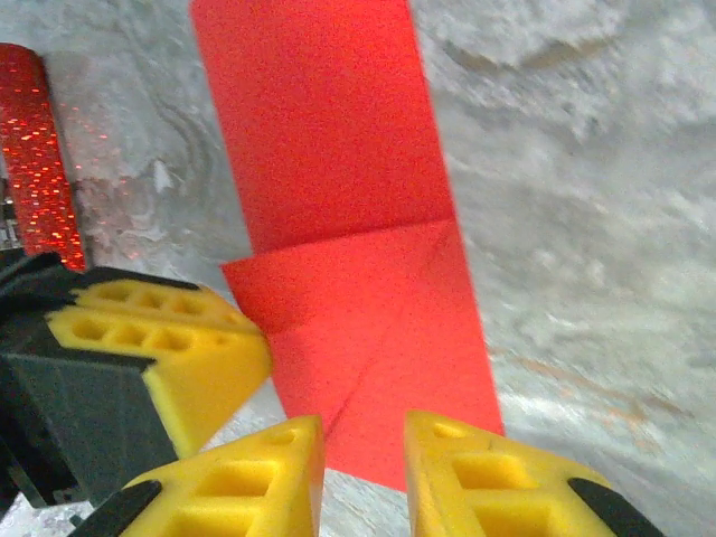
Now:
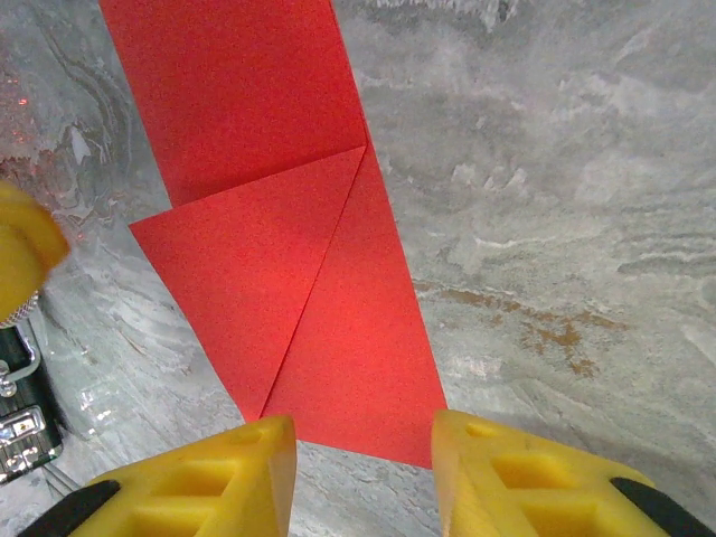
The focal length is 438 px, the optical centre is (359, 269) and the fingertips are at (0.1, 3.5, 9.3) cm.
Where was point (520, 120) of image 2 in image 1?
[602, 220]
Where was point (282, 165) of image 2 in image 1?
[368, 227]
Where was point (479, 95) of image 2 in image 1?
[564, 193]
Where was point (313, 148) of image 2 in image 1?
[400, 216]
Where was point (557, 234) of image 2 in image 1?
[630, 323]
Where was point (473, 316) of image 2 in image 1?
[540, 383]
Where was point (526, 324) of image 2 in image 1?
[592, 398]
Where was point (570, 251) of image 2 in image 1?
[640, 339]
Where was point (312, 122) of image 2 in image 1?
[400, 194]
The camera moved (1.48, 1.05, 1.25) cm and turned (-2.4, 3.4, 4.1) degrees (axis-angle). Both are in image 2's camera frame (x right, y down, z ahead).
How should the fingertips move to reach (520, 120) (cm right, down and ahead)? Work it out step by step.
Match in image 1: (602, 220)
Lens distortion: small
Corrected for the turn = (602, 220) rotated by (2.4, -3.4, -4.1) degrees = (566, 187)
Parallax in y = 187 - 120 = 67 px
Pixels from centre = 187 - 269 = -82 px
Depth = (focal length * move down - pixels from centre * move ahead) / parallax = (438 * 1.05 - (-82) * 1.25) / 67 = (459.9 - (-102.5)) / 67 = 562.4 / 67 = 8.4 cm
Right of the camera = (x - centre x) * depth / focal length = (520 - 359) * 8.4 / 438 = 3.1 cm
Down from the camera = (y - centre y) * depth / focal length = (120 - 269) * 8.4 / 438 = -2.9 cm
From the fingertips = (right, down, depth) - fingertips = (3.1, -2.9, 8.4) - (0.1, 3.5, 9.3) = (3.0, -6.4, -0.9) cm
Between the fingers? no
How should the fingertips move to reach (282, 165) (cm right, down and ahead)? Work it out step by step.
Match in image 1: (368, 227)
Lens distortion: small
Corrected for the turn = (368, 227) rotated by (2.4, -3.4, -4.1) degrees = (338, 209)
Parallax in x = 338 - 282 = 56 px
Pixels from centre = 338 - 359 = -21 px
Depth = (focal length * move right - pixels from centre * move ahead) / parallax = (438 * 1.48 - (-21) * 1.25) / 56 = (648.24 - (-26.25)) / 56 = 674.49 / 56 = 12.0 cm
Right of the camera = (x - centre x) * depth / focal length = (282 - 359) * 12.0 / 438 = -2.1 cm
Down from the camera = (y - centre y) * depth / focal length = (165 - 269) * 12.0 / 438 = -2.8 cm
From the fingertips = (right, down, depth) - fingertips = (-2.1, -2.8, 12.0) - (0.1, 3.5, 9.3) = (-2.2, -6.3, 2.7) cm
Between the fingers? no
